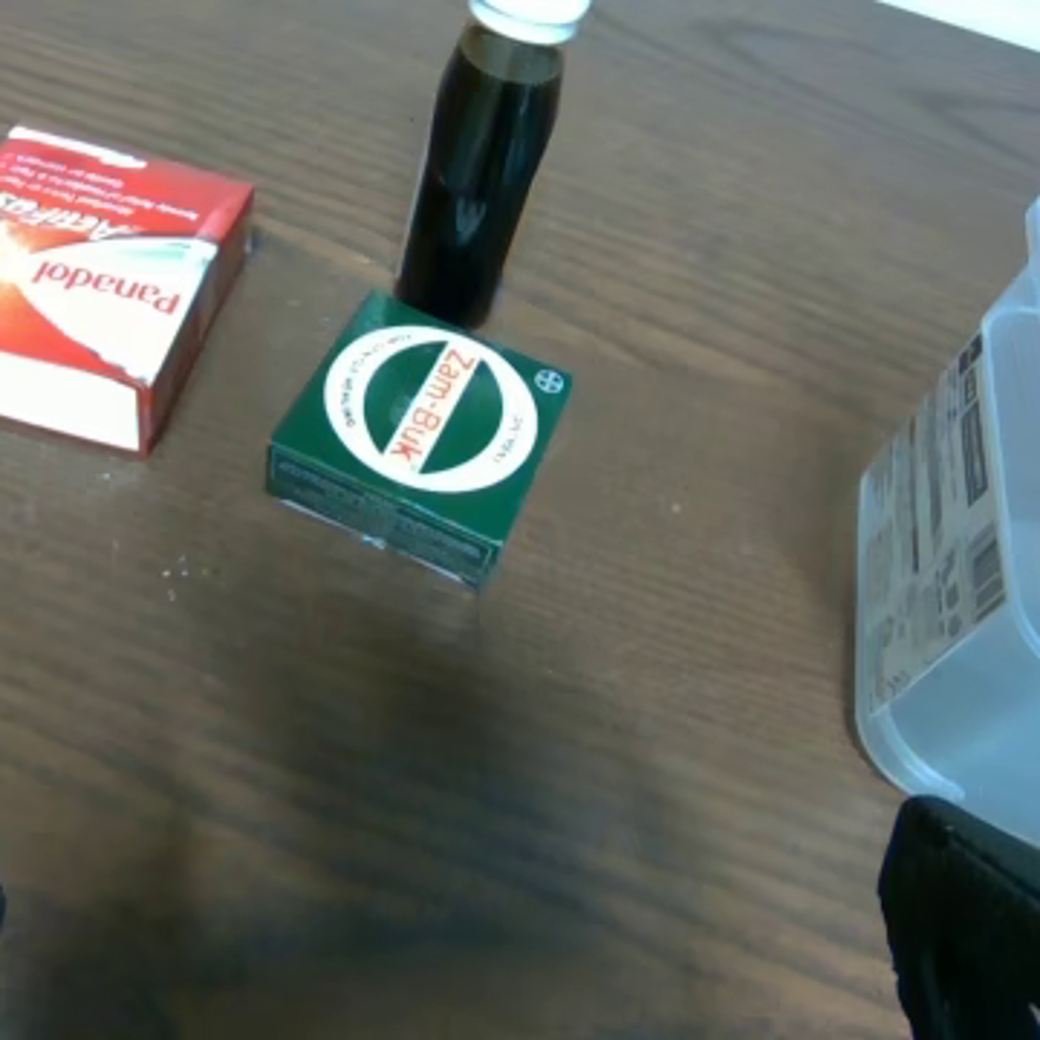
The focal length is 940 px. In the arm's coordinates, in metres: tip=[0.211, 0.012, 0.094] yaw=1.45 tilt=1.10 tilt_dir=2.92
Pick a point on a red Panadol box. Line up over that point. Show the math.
Red Panadol box: pixel (47, 301)
Spot straight below the gripper: (299, 1017)
Offset right in the image ~ -0.078 m
Offset up in the image ~ 0.153 m
Image right, in the arm's axes = (cos(yaw), sin(yaw)) = (cos(1.45), sin(1.45)) = (0.121, 0.993)
Image up, in the arm's axes = (-sin(yaw), cos(yaw)) = (-0.993, 0.121)
Move = offset right * image right + offset up * image up = -0.078 * (0.121, 0.993) + 0.153 * (-0.993, 0.121) = (-0.161, -0.059) m
New position = tip + move = (0.211, 0.012) + (-0.161, -0.059) = (0.050, -0.047) m
Distance to move = sqrt((-0.161)**2 + (-0.059)**2) = 0.171 m
Lined up before moving (within 0.02 m)? 0.171 >= 0.02, so no
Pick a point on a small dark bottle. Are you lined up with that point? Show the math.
Small dark bottle: pixel (498, 102)
Spot straight below the gripper: (299, 1017)
Offset right in the image ~ 0.026 m
Offset up in the image ~ 0.197 m
Image right, in the arm's axes = (cos(yaw), sin(yaw)) = (cos(1.45), sin(1.45)) = (0.121, 0.993)
Image up, in the arm's axes = (-sin(yaw), cos(yaw)) = (-0.993, 0.121)
Move = offset right * image right + offset up * image up = 0.026 * (0.121, 0.993) + 0.197 * (-0.993, 0.121) = (-0.192, 0.050) m
New position = tip + move = (0.211, 0.012) + (-0.192, 0.050) = (0.019, 0.062) m
Distance to move = sqrt((-0.192)**2 + 0.050**2) = 0.198 m
Lined up (within 0.02 m)? 0.198 >= 0.02, so no
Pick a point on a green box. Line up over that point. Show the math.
Green box: pixel (414, 434)
Spot straight below the gripper: (299, 1017)
Offset right in the image ~ 0.016 m
Offset up in the image ~ 0.129 m
Image right, in the arm's axes = (cos(yaw), sin(yaw)) = (cos(1.45), sin(1.45)) = (0.121, 0.993)
Image up, in the arm's axes = (-sin(yaw), cos(yaw)) = (-0.993, 0.121)
Move = offset right * image right + offset up * image up = 0.016 * (0.121, 0.993) + 0.129 * (-0.993, 0.121) = (-0.126, 0.031) m
New position = tip + move = (0.211, 0.012) + (-0.126, 0.031) = (0.085, 0.043) m
Distance to move = sqrt((-0.126)**2 + 0.031**2) = 0.130 m
Lined up before moving (within 0.02 m)? 0.130 >= 0.02, so no
